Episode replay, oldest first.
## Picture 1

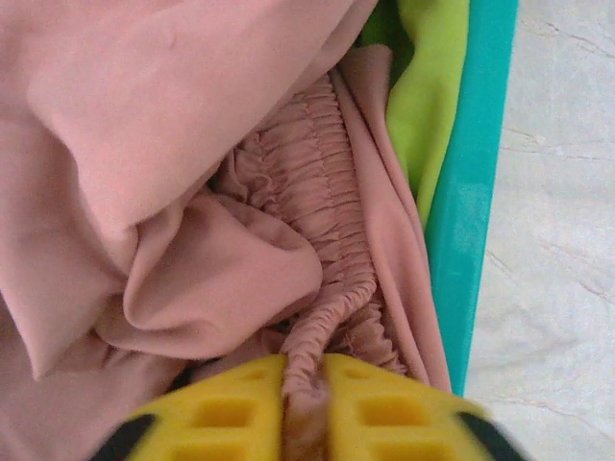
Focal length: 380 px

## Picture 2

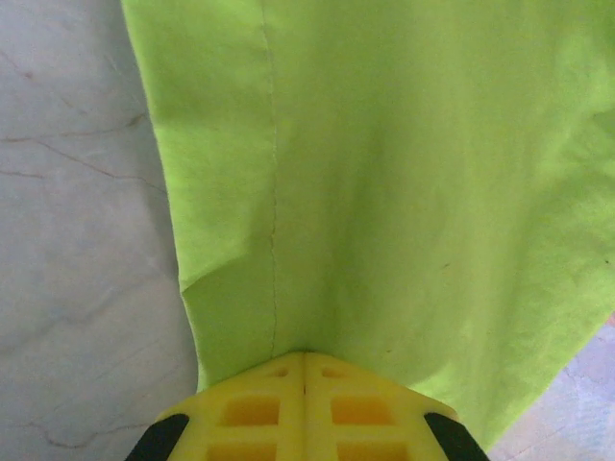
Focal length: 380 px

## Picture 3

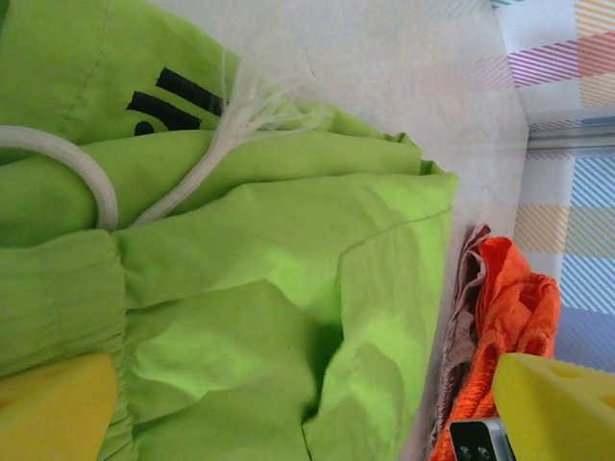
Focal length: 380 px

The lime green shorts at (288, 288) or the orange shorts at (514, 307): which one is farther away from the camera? The orange shorts.
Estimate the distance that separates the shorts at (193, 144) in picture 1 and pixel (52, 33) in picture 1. 6 centimetres.
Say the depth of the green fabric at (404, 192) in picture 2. 10 centimetres.
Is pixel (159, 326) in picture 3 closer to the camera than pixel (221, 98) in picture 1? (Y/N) N.
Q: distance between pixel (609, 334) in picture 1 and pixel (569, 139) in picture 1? 10 centimetres.
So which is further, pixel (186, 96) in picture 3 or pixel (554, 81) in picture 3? Pixel (554, 81) in picture 3.
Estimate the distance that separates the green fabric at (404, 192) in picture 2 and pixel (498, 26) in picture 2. 5 centimetres.
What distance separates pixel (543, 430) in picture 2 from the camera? 20 centimetres.
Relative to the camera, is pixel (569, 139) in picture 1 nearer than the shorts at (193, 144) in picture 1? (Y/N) N.
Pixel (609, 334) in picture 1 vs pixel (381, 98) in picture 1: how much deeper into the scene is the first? 7 centimetres.
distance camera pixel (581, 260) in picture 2 13 centimetres.
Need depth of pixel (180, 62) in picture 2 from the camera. 6 centimetres.
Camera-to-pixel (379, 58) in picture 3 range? 25 centimetres.
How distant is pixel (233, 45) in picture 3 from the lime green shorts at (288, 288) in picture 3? 10 centimetres.
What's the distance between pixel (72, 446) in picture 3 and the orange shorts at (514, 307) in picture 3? 41 centimetres.
